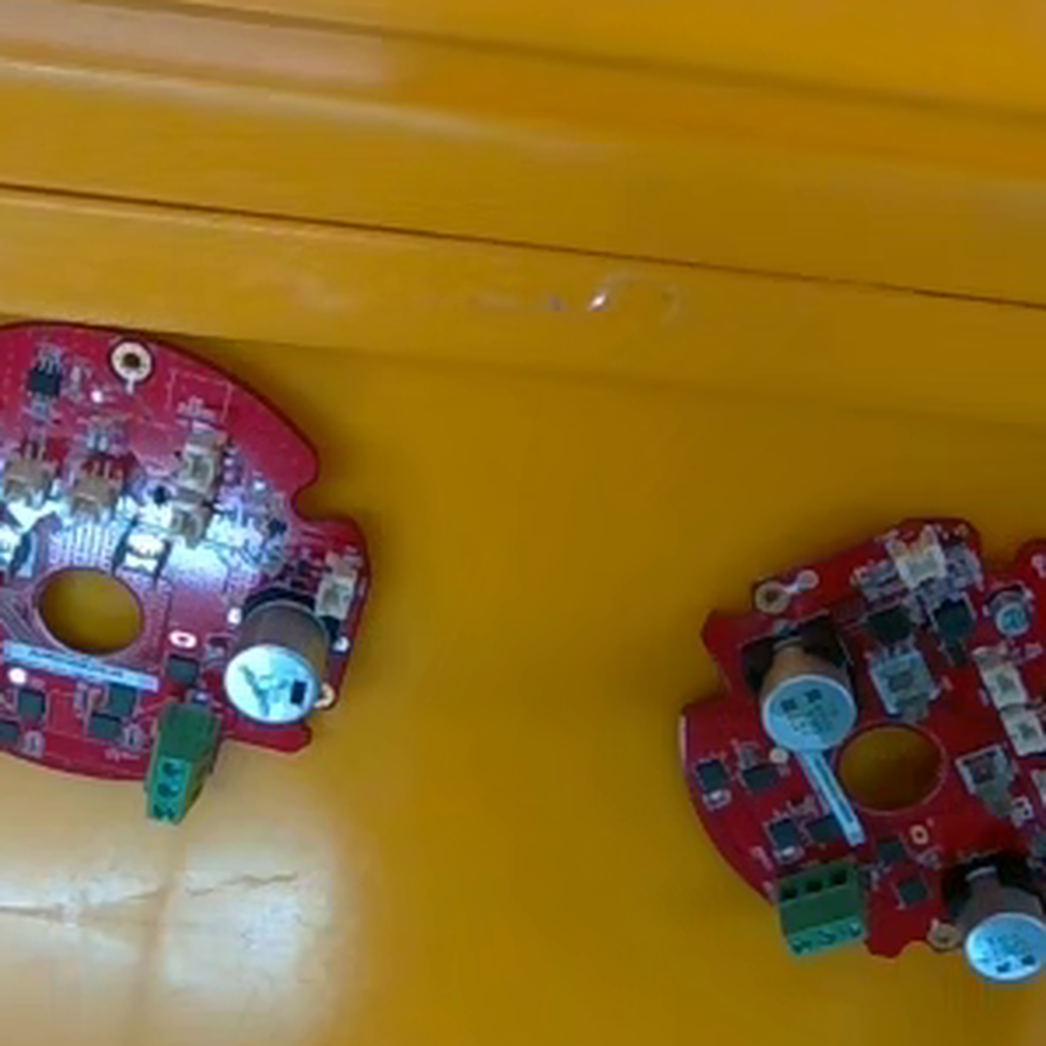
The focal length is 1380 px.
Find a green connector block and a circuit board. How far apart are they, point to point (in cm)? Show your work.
Green connector block: at (813, 911), depth: about 26.1 cm
Circuit board: at (1040, 711), depth: about 24.7 cm
Offset in the image plane: about 5.5 cm
Depth offset = 26.1 - 24.7 = 1.4 cm
Total distance = sqrt(offset in the image plane^2 + depth offset^2) = sqrt(5.5^2 + 1.4^2) = 5.7 cm
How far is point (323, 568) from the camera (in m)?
0.23
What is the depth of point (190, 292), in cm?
16.6
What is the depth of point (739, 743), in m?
0.26
